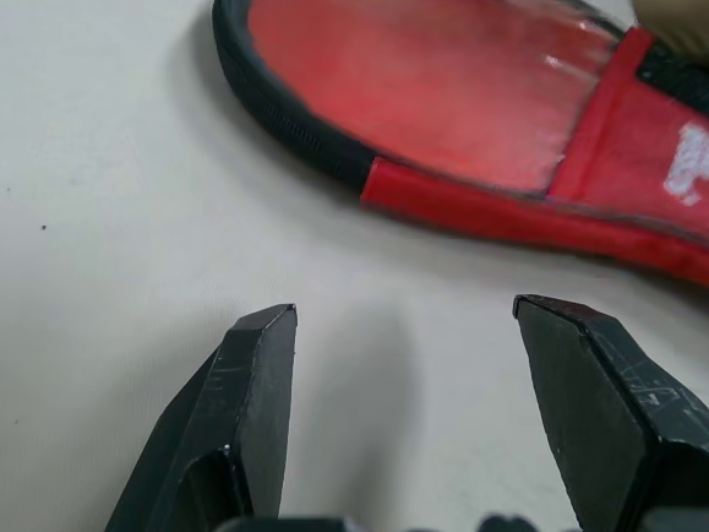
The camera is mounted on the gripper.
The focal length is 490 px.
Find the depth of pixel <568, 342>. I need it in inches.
The depth of pixel <568, 342> is 3 inches.
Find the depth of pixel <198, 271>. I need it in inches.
The depth of pixel <198, 271> is 5 inches.
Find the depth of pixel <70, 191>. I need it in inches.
The depth of pixel <70, 191> is 5 inches.
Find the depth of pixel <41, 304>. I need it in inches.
The depth of pixel <41, 304> is 4 inches.
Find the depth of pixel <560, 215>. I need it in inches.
The depth of pixel <560, 215> is 6 inches.
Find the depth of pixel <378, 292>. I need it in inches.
The depth of pixel <378, 292> is 5 inches.
